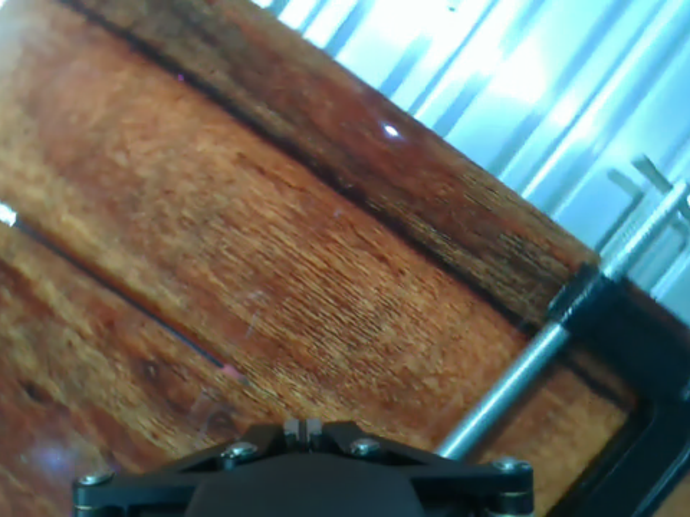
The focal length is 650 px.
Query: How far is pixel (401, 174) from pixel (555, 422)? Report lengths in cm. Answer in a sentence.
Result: From pixel (401, 174) to pixel (555, 422) it is 17.9 centimeters.
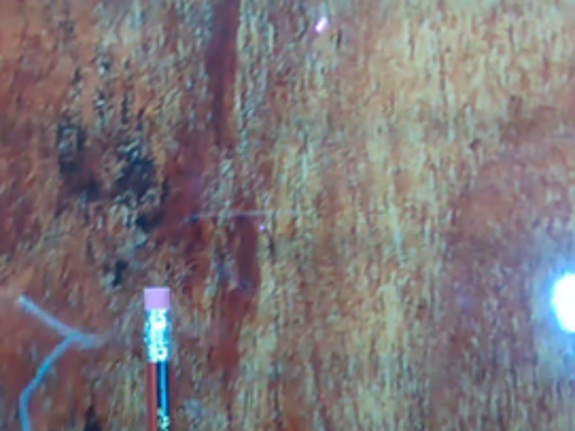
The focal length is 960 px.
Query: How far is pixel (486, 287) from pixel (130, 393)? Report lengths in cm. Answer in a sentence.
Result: From pixel (486, 287) to pixel (130, 393) it is 12.1 centimeters.
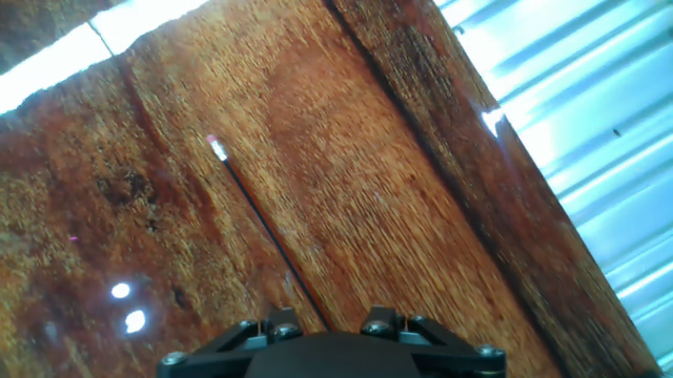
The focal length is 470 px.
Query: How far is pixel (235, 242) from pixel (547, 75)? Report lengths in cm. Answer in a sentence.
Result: From pixel (235, 242) to pixel (547, 75) it is 25.4 centimeters.
